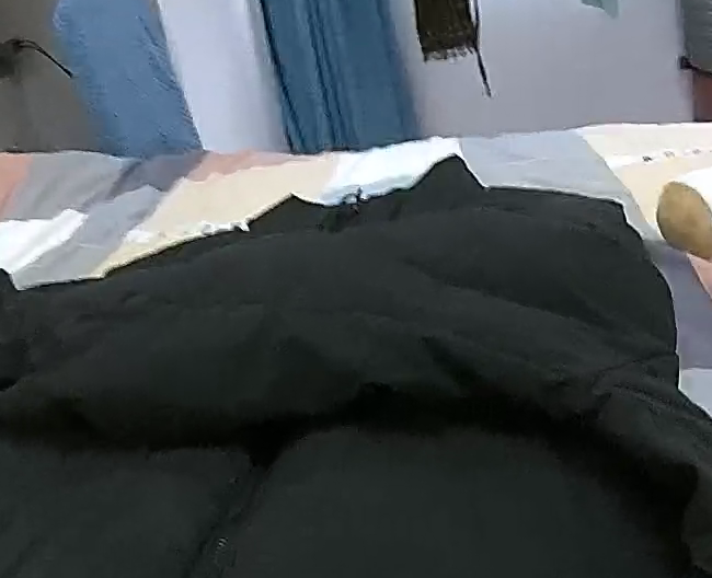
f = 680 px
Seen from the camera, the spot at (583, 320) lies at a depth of 315 mm.
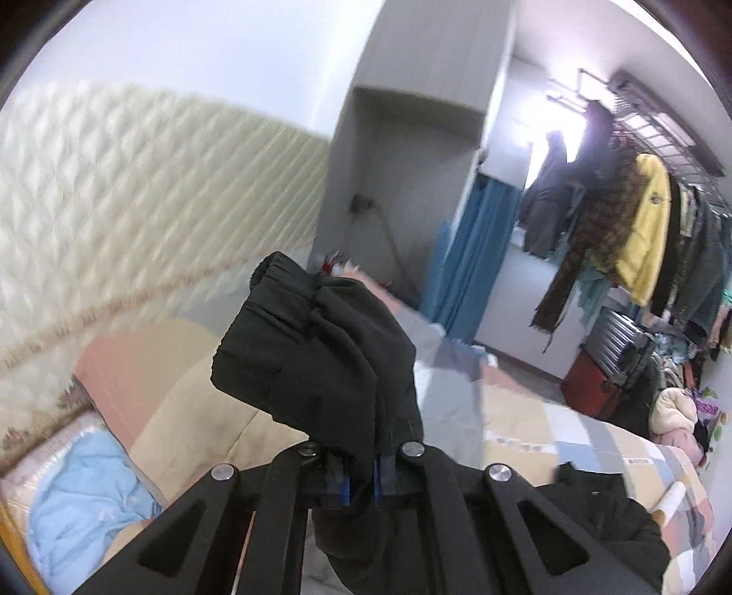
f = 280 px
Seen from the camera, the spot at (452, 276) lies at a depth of 1902 mm.
